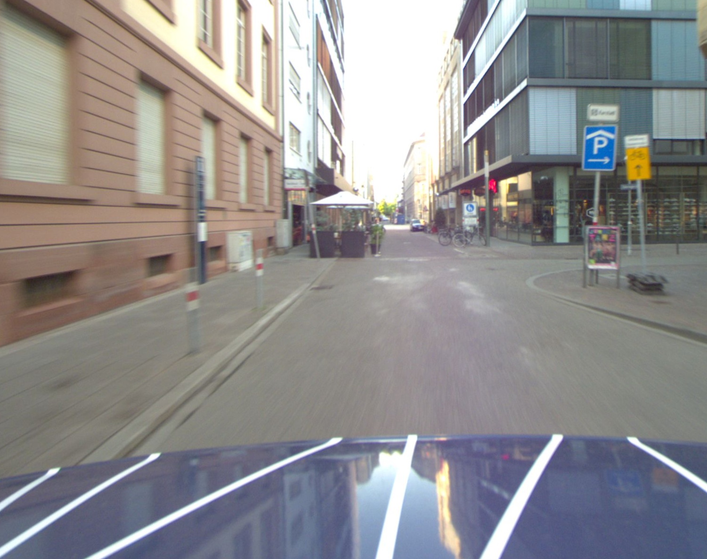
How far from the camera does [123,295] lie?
7742mm

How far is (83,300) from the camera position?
685 centimetres

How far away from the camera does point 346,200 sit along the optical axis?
62.0 ft

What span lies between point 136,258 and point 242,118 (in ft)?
22.5

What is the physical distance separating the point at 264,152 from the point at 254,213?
8.62 feet

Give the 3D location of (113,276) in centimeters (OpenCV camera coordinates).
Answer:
(-371, -12, 747)

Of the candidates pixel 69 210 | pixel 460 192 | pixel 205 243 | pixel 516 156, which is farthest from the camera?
pixel 460 192

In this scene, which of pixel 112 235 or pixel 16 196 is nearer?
pixel 16 196

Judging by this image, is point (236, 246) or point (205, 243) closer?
point (205, 243)

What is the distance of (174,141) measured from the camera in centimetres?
918

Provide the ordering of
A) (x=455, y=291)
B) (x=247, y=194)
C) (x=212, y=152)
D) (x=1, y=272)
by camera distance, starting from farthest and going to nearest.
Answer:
(x=247, y=194), (x=212, y=152), (x=455, y=291), (x=1, y=272)

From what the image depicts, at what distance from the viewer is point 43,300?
640 cm

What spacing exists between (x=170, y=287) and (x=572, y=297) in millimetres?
7884

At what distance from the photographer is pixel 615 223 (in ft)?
61.0

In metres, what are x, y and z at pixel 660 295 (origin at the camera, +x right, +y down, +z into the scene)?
(5.66, 0.31, 7.27)

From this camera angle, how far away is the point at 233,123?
12449 millimetres

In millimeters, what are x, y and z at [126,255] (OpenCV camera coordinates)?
(-3683, -475, 7783)

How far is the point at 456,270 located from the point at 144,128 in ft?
27.3

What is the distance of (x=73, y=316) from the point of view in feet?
21.8

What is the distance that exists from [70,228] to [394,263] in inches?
390

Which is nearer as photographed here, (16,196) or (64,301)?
(16,196)

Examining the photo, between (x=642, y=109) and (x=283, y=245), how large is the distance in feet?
57.1

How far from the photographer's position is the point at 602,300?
7597mm
